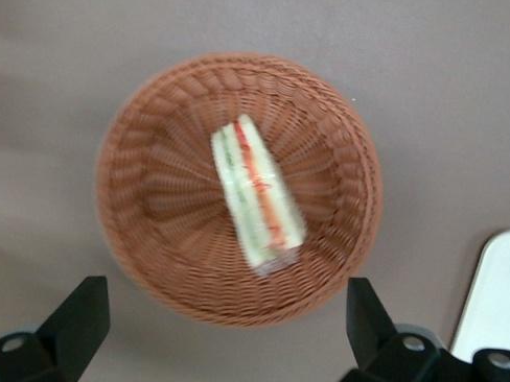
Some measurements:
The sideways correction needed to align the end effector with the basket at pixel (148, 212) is 5 inches left.
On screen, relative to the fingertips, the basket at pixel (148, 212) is higher.
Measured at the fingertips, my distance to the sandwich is 8 inches.
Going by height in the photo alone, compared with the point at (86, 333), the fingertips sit higher.
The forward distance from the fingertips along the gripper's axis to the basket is 12 inches.
